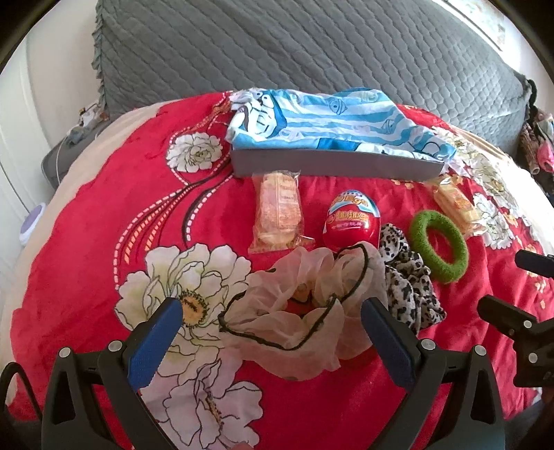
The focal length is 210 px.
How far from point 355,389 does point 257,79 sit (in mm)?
691

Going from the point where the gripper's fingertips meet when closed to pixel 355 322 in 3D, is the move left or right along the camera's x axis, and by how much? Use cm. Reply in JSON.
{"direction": "right", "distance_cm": 4.6}

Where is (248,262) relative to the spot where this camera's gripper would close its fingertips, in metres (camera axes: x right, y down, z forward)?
(-0.021, -0.013, 0.053)

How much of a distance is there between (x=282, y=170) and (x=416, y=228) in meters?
0.153

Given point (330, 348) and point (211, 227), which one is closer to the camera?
point (330, 348)

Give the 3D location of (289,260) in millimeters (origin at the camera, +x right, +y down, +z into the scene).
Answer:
(11, 15, 143)

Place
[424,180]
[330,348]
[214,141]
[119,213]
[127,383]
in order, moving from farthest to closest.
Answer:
[214,141] → [424,180] → [119,213] → [330,348] → [127,383]

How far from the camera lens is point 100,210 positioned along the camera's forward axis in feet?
0.642

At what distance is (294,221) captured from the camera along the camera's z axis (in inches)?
7.18

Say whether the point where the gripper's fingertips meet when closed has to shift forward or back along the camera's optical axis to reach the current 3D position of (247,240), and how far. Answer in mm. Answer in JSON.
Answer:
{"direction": "forward", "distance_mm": 68}

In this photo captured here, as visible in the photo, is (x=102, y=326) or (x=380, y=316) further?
(x=102, y=326)

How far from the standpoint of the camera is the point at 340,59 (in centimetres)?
45.0

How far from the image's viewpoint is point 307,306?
0.138m

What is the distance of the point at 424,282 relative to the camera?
126 mm

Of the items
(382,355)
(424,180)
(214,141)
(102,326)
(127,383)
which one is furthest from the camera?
(214,141)

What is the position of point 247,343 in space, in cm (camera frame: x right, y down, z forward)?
(-1.5, 6.0, 11.1)

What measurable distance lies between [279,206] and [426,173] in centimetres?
22.5

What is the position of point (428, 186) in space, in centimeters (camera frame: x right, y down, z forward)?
(21.7, -7.1, 23.5)

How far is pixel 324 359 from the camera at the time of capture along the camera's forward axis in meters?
0.099

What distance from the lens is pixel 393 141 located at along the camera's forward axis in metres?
0.311

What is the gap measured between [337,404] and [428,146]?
34.1 centimetres

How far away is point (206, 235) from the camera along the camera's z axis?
0.197m

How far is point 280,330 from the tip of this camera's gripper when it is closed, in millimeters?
27

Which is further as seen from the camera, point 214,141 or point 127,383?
point 214,141

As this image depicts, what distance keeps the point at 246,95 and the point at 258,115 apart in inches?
1.91

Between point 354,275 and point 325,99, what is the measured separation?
380mm

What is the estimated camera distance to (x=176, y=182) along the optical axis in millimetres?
235
